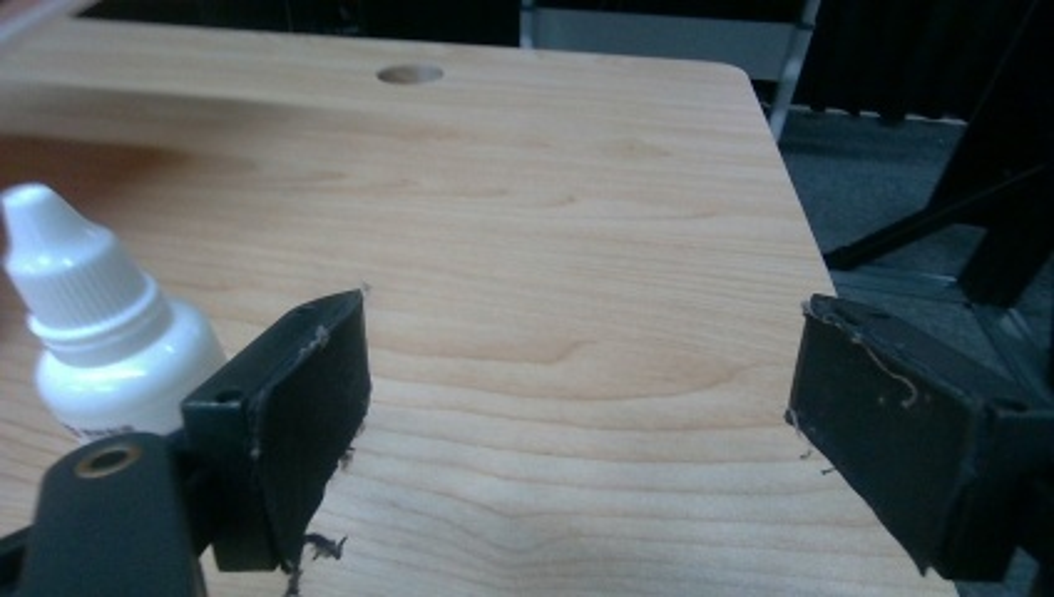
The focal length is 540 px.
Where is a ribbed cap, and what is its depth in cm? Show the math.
Position in the image: (85, 289)
Edges: (33, 186), (106, 333)
Span in pixels = √((106 − 33)² + (333 − 186)²) = 164 px
Real span ≈ 2.6 cm
Depth = focal length × real span ÷ span in pixels = 540 × 2.6 ÷ 164 = 8.6 cm
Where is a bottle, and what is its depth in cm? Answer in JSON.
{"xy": [132, 351], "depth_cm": 9.9}
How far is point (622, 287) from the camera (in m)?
0.210
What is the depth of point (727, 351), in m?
0.184
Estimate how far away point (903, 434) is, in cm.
7.1
